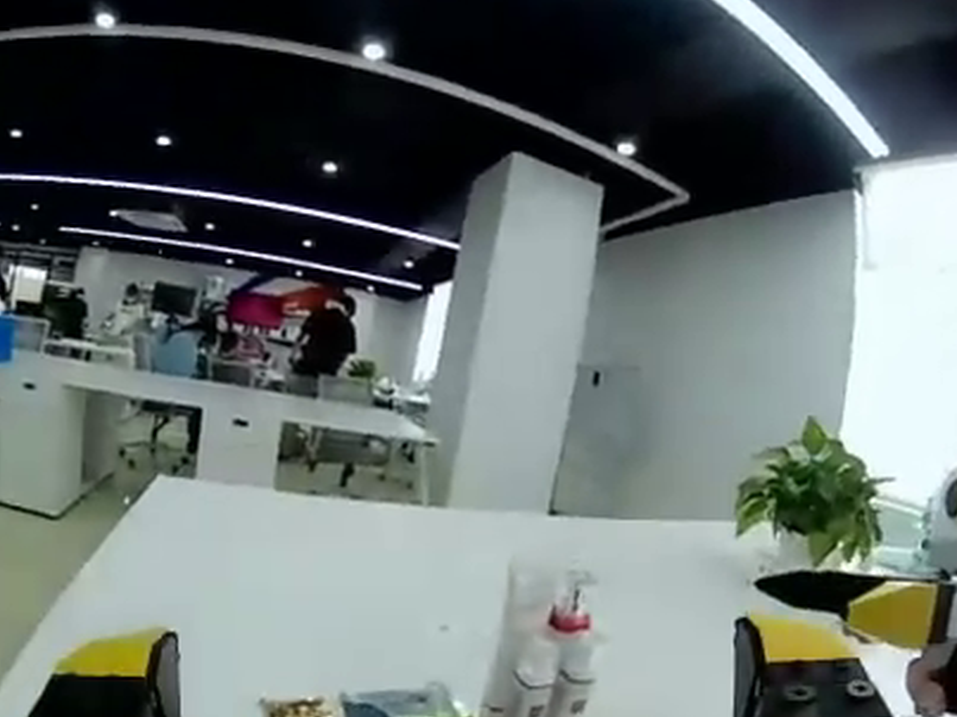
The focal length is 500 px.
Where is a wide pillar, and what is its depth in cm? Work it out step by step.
Location: (514, 331)
Edges: (447, 323), (580, 348)
Size in pixels = √((580 − 447)² + (348 − 323)²) = 135 px
Physical size ≈ 85.3 cm
Depth = focal length × physical size ÷ size in pixels = 500 × 85.3 ÷ 135 = 315.9 cm
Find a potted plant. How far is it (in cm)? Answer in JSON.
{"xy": [810, 490], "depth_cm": 85.3}
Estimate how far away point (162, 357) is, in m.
3.218
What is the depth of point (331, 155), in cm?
368.3
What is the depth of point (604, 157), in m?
2.812
